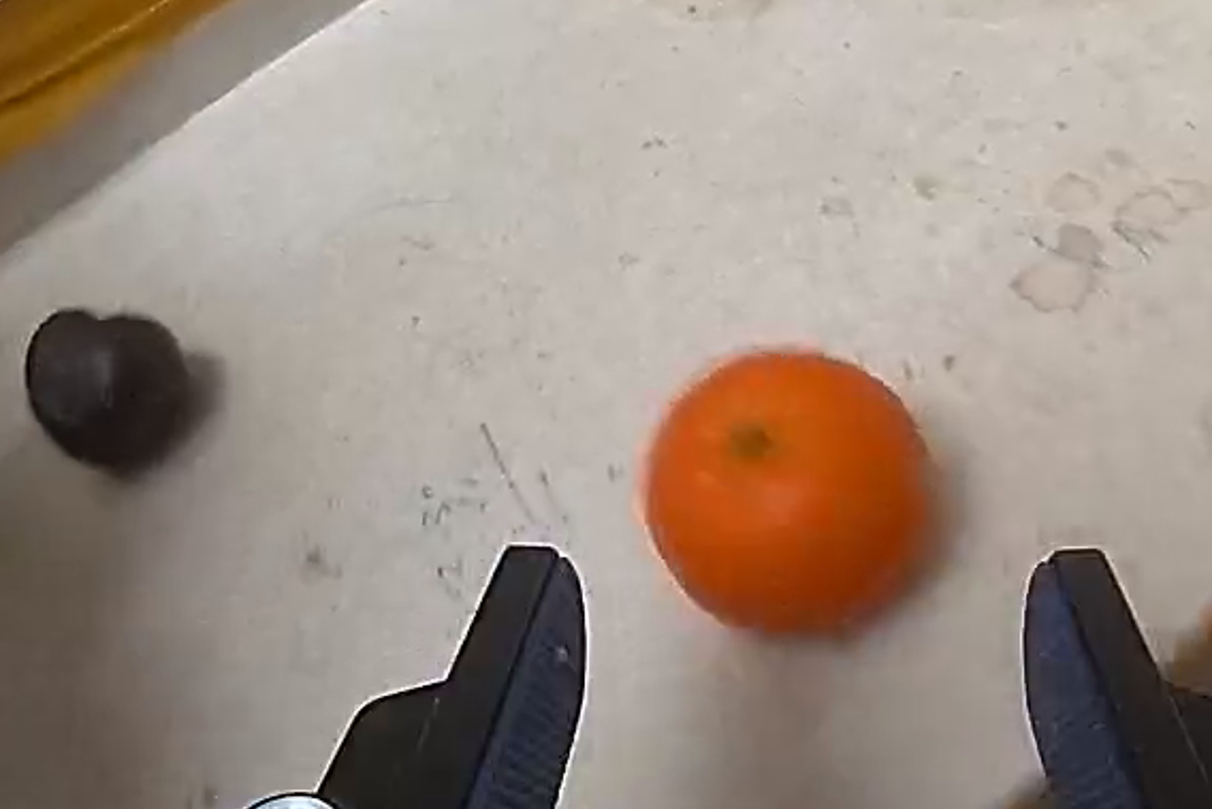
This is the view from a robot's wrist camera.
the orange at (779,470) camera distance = 151 millimeters
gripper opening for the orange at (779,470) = 35 millimeters
